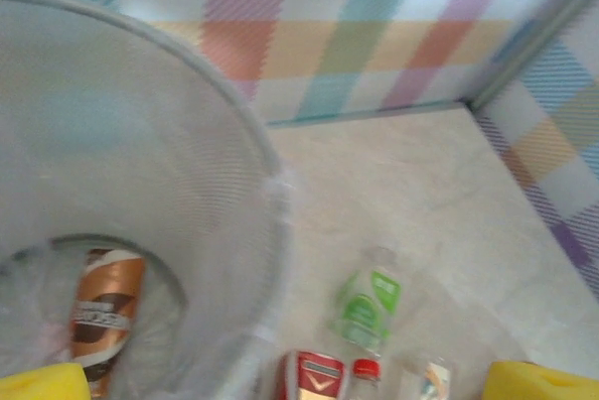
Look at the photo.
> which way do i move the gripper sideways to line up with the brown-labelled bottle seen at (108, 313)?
Left.
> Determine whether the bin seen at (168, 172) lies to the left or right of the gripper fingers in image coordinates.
Left.
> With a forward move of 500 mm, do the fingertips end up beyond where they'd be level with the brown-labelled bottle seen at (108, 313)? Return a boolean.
True
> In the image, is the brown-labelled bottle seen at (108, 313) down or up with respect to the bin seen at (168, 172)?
Down.
